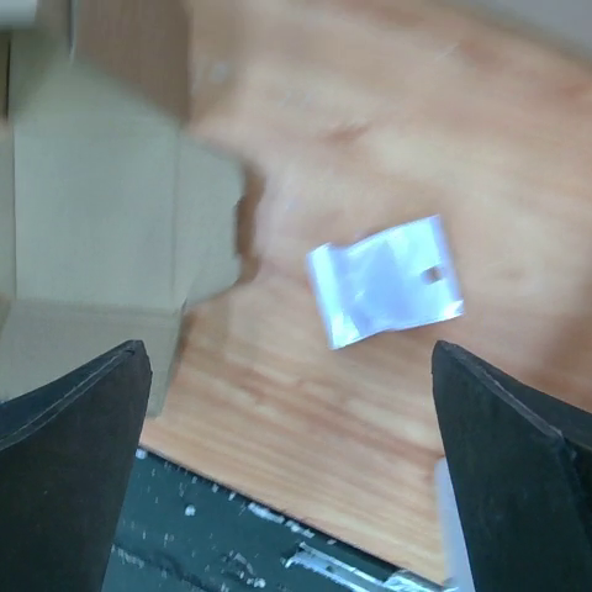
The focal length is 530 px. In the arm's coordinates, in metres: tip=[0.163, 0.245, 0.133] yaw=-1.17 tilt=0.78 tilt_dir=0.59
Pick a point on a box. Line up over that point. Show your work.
Box: pixel (96, 234)
Spot straight below the gripper: (326, 299)
Offset right in the image ~ -0.132 m
Offset up in the image ~ 0.034 m
Image right, in the arm's axes = (cos(yaw), sin(yaw)) = (cos(-1.17), sin(-1.17)) = (0.390, -0.921)
Image up, in the arm's axes = (-sin(yaw), cos(yaw)) = (0.921, 0.390)
Move = offset right * image right + offset up * image up = -0.132 * (0.390, -0.921) + 0.034 * (0.921, 0.390) = (-0.020, 0.135) m
Goal = tip + move = (0.163, 0.245) + (-0.020, 0.135) = (0.143, 0.380) m
Length of the move = sqrt((-0.020)**2 + 0.135**2) = 0.136 m
Lined up before the move (within 0.02 m)? 0.136 >= 0.02, so no
